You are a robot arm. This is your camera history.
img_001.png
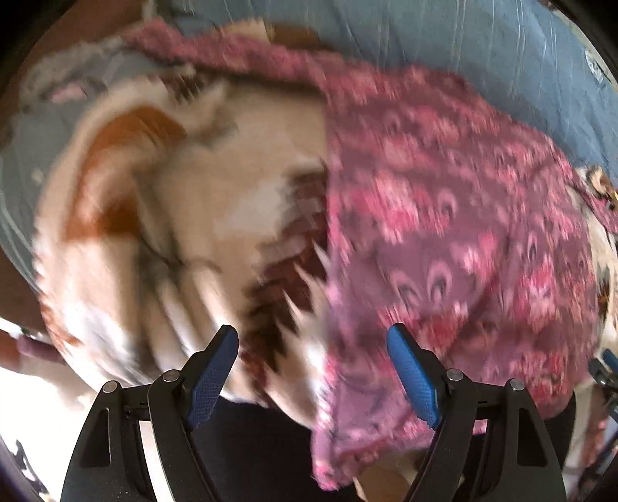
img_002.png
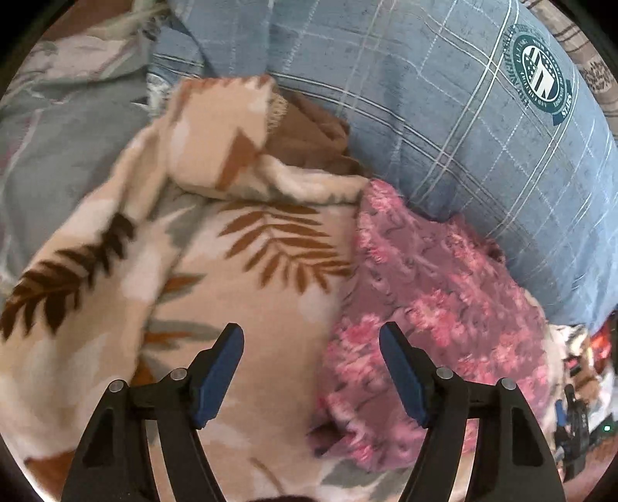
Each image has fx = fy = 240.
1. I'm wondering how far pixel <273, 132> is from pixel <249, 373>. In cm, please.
21.9 cm
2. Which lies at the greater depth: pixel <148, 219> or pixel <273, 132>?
Pixel <273, 132>
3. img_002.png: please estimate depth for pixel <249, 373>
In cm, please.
15.5 cm
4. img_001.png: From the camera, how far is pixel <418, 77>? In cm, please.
28.9 cm
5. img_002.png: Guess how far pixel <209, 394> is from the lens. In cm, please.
6.7 cm
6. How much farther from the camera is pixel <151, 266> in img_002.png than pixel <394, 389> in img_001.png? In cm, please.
3.8 cm
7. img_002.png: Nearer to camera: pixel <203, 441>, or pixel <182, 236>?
Pixel <203, 441>
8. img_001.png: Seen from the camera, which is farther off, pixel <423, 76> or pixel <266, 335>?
Pixel <423, 76>
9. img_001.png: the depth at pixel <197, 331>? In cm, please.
13.3 cm
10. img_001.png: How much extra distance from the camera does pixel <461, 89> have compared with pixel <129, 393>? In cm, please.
23.5 cm
